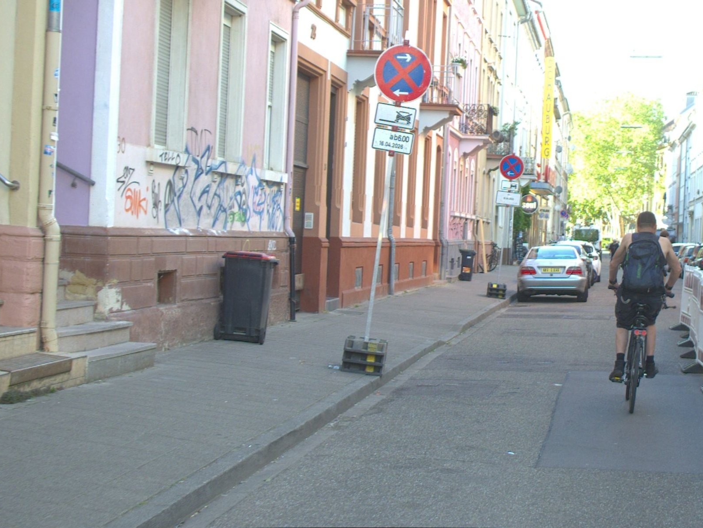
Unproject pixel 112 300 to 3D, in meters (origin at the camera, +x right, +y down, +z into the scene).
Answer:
(-2.19, 0.33, 13.77)

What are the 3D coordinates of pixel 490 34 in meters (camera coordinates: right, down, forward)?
(4.71, -7.73, 51.16)

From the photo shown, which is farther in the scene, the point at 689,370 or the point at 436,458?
the point at 689,370

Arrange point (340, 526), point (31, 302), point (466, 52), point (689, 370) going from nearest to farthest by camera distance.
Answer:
1. point (340, 526)
2. point (31, 302)
3. point (689, 370)
4. point (466, 52)

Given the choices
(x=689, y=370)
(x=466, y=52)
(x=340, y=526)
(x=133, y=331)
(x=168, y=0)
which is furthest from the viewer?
(x=466, y=52)

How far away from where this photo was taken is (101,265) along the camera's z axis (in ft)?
45.2

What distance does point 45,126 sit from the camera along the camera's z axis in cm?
1190

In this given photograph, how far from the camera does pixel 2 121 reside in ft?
39.2

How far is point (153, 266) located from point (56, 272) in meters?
2.75

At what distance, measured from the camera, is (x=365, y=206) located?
28.5 meters

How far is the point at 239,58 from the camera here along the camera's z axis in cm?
1854

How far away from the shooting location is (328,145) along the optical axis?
24.1 m

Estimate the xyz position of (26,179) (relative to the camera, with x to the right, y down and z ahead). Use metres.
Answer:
(-2.58, -0.67, 11.93)

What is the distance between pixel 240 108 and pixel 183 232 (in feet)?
10.9

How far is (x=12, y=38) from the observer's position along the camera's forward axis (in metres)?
11.9

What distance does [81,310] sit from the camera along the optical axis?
43.2 ft

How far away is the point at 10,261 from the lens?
38.9ft

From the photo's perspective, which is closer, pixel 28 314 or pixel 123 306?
pixel 28 314

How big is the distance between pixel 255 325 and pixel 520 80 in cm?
5226

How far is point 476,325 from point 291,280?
14.8 ft

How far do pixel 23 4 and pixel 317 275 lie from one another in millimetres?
12587

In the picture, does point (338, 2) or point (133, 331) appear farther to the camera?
point (338, 2)

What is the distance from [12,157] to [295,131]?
31.1ft
